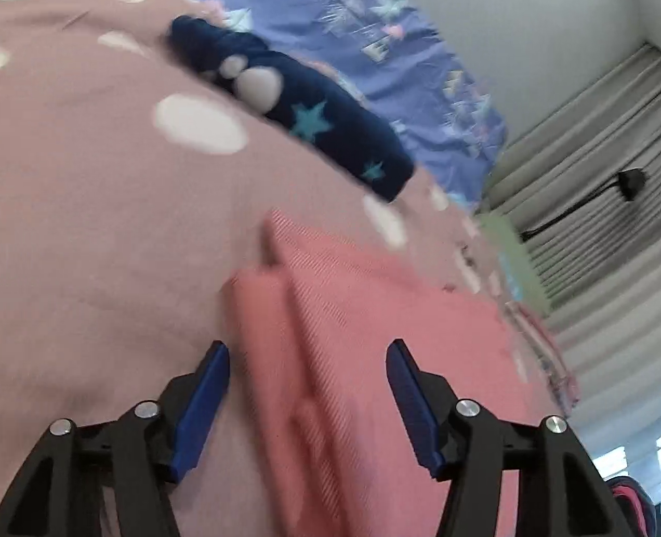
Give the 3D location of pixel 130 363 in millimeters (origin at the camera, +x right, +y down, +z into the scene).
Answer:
(-63, 31, 84)

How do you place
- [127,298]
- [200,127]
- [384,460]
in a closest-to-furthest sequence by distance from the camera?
[127,298] < [384,460] < [200,127]

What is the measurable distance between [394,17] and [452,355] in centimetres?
102.6

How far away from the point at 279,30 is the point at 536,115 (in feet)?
4.884

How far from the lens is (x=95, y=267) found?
90 mm

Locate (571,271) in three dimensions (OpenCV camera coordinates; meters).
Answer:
(1.070, 0.015, 1.115)

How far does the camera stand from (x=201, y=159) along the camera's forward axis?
160mm

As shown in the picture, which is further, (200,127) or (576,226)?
(576,226)

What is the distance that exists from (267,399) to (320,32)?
94.5 centimetres

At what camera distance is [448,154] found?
1.116 m

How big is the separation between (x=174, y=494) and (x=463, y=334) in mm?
273

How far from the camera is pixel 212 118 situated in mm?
192

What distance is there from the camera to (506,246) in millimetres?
1234

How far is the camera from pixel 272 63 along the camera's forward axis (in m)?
0.327

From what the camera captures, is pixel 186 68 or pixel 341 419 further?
pixel 186 68

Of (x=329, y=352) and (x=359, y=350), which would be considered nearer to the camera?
(x=329, y=352)

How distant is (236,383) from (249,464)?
0.031 metres

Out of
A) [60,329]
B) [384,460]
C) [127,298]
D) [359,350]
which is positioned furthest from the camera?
[359,350]

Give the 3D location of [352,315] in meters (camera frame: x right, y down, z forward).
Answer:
(0.011, 0.025, 0.166)

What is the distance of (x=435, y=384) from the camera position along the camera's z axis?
0.090m

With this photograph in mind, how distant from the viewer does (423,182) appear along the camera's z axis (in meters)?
0.726

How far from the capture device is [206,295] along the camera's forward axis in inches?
4.70

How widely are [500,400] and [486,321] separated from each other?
11.2 centimetres
